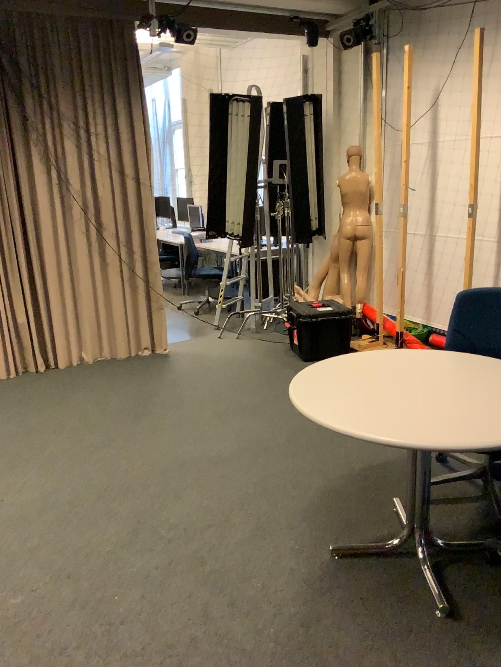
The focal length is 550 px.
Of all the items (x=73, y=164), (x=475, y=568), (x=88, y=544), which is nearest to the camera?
(x=475, y=568)

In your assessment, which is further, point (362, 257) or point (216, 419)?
point (362, 257)

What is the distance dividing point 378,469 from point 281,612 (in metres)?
1.12

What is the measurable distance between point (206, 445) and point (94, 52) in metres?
3.21

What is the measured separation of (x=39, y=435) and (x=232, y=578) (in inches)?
72.0

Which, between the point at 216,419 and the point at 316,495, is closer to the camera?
the point at 316,495

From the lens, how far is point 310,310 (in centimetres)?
470

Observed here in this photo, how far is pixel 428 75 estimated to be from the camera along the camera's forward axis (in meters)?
4.45

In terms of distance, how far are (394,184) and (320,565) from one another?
3.37 meters

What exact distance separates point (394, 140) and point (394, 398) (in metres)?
3.25

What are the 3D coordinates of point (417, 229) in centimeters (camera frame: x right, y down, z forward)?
(147, -85, 486)

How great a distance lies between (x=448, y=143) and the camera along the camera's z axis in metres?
4.24

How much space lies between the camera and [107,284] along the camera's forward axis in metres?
4.80

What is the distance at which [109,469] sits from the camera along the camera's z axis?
3012 mm

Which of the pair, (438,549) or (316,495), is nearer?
(438,549)

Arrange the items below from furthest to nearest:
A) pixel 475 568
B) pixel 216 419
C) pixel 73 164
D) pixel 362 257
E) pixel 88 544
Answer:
pixel 362 257 > pixel 73 164 > pixel 216 419 > pixel 88 544 > pixel 475 568

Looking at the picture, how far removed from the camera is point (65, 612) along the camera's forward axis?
202 centimetres

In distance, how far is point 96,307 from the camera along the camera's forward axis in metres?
4.79

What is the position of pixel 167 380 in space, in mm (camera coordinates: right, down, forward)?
(-642, 423, 4320)

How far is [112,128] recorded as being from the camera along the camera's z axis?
4527mm

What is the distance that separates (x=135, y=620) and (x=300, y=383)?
3.42 ft

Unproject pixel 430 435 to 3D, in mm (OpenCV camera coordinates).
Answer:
(551, 332, 1685)

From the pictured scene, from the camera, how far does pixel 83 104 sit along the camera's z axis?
439cm
